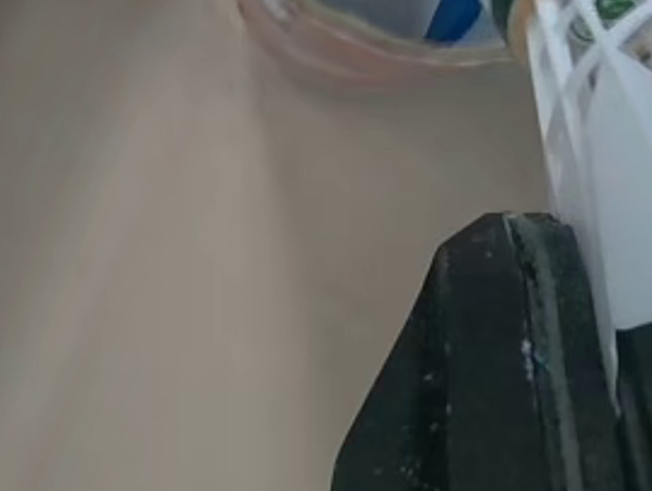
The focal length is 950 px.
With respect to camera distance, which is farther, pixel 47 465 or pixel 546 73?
pixel 47 465

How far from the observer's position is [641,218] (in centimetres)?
7.2

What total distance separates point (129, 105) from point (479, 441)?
194mm

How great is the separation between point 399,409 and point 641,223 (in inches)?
0.92

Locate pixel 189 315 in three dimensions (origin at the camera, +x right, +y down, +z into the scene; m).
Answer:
(-0.030, 0.016, 0.224)

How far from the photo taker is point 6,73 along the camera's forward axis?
9.12 inches

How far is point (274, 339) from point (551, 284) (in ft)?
0.535

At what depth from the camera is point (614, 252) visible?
0.072 metres

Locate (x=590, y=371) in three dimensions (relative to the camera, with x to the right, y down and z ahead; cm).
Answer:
(1.8, 0.9, 6.5)

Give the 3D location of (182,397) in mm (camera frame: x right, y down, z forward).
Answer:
(-30, 33, 216)

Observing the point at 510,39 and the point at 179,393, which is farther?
the point at 179,393

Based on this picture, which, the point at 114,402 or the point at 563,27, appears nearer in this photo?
the point at 563,27

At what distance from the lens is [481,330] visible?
0.223 feet

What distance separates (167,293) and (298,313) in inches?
1.23

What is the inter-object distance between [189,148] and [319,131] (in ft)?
0.120

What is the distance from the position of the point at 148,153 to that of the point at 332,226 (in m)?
0.049

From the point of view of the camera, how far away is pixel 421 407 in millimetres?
67

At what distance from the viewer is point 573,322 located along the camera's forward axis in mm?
68

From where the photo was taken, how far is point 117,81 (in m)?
0.242

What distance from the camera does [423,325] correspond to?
72 mm

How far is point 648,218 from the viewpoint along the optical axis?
0.072 meters
